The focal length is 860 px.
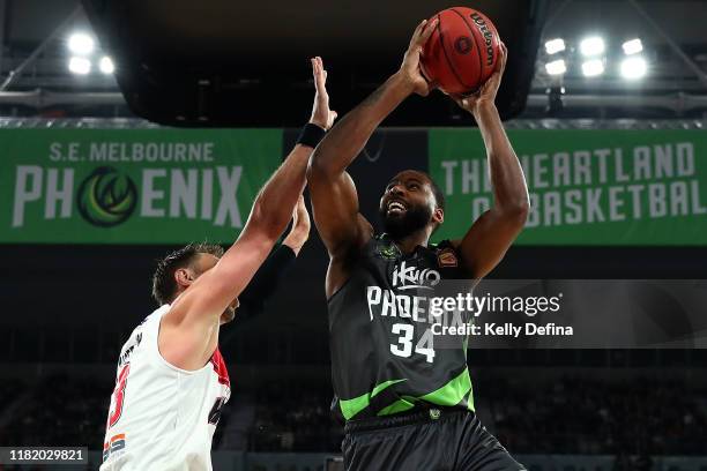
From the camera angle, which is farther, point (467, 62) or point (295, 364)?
point (295, 364)

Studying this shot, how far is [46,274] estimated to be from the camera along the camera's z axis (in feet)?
46.4

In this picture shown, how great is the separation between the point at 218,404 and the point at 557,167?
25.4 feet

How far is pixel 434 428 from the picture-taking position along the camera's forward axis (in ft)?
10.8

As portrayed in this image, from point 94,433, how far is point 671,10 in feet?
39.8

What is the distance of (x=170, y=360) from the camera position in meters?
3.32

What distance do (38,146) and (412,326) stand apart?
8.55 meters

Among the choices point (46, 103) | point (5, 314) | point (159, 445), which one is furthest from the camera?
point (5, 314)

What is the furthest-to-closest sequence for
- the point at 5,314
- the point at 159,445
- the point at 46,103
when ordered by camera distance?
the point at 5,314 > the point at 46,103 > the point at 159,445

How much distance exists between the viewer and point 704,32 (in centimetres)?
1383

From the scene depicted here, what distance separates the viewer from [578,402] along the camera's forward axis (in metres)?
16.3

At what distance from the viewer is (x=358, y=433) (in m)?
3.37

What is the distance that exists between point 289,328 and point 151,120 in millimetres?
10040

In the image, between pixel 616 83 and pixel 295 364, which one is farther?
pixel 295 364

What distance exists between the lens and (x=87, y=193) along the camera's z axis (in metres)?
10.9

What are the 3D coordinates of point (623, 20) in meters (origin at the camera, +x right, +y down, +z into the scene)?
(4.31, -3.44, 13.67)

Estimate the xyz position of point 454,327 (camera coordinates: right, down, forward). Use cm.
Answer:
(42, 38, 353)

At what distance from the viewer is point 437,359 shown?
3.38 metres

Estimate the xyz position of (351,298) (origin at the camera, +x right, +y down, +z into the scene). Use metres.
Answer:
(-0.01, 0.26, 3.49)

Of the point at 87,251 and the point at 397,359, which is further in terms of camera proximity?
the point at 87,251

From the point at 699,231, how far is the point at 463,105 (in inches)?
305

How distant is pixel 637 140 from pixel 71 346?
38.0ft

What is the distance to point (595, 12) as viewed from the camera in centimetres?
1362
